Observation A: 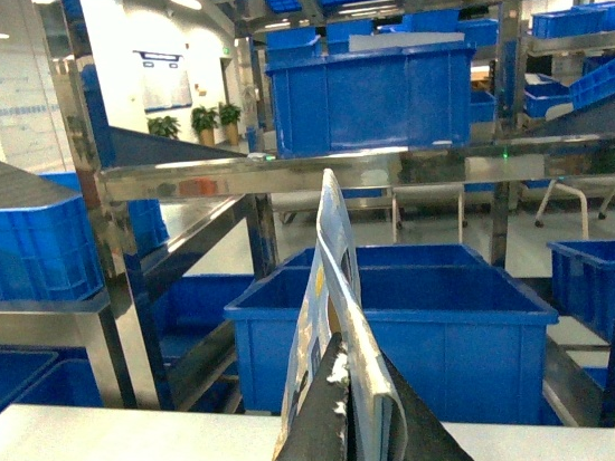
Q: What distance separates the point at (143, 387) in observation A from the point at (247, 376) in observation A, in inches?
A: 6.1
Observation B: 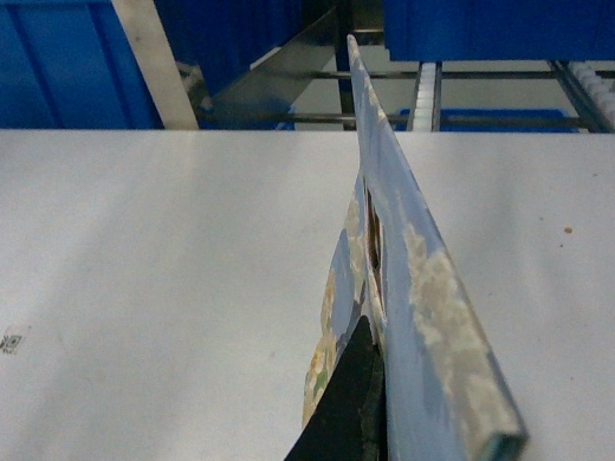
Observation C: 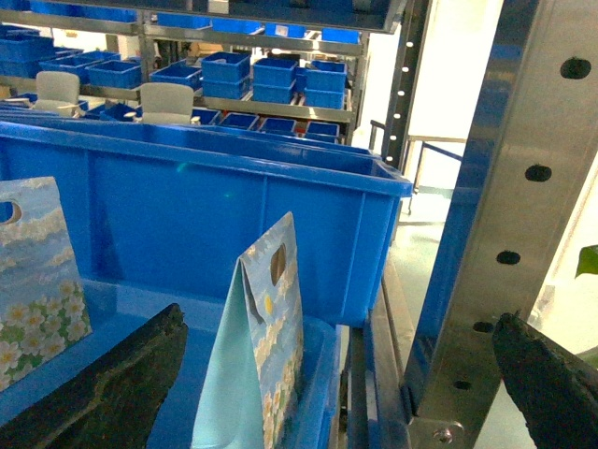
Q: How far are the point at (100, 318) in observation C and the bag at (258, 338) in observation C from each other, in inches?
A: 10.6
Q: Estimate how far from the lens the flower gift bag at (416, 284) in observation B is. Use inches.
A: 2.8
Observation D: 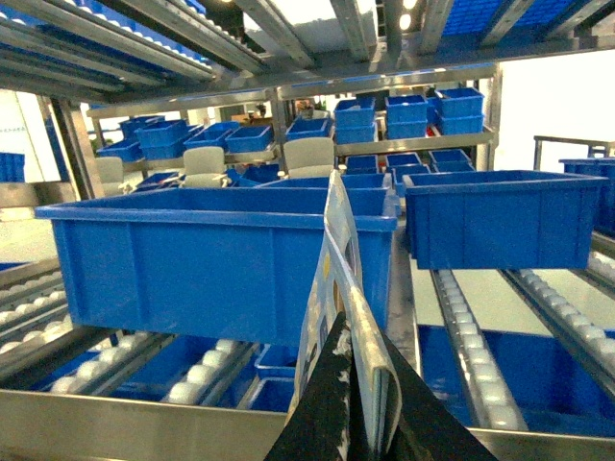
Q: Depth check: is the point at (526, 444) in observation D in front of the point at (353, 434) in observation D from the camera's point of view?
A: no
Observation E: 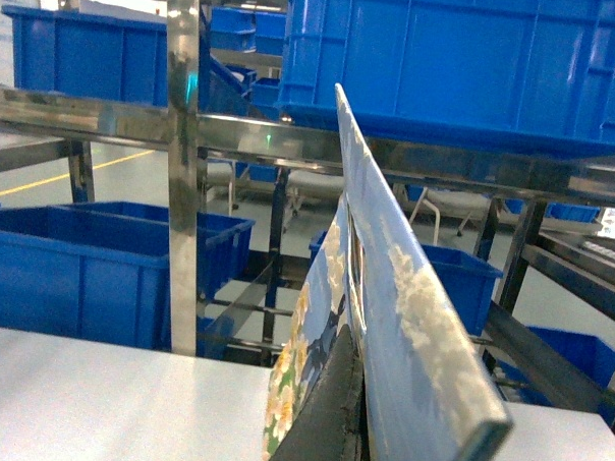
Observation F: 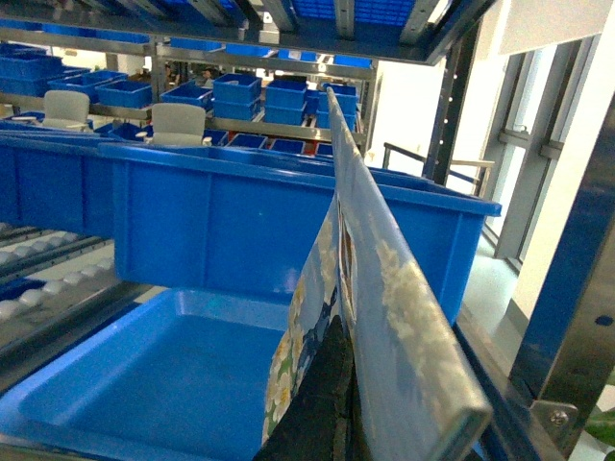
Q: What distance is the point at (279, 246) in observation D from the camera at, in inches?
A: 17.9
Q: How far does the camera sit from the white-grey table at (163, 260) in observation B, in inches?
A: 13.6
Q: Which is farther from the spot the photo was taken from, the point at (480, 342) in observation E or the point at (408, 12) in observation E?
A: point at (480, 342) in observation E
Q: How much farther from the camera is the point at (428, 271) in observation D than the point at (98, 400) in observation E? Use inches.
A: 12.4
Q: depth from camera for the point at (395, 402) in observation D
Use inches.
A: 2.6
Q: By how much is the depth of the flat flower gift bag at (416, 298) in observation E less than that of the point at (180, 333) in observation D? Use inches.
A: 18.0
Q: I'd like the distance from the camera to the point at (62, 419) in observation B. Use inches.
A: 10.6
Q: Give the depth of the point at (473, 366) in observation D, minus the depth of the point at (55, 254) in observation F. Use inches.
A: -9.3
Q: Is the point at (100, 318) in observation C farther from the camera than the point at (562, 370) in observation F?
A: yes
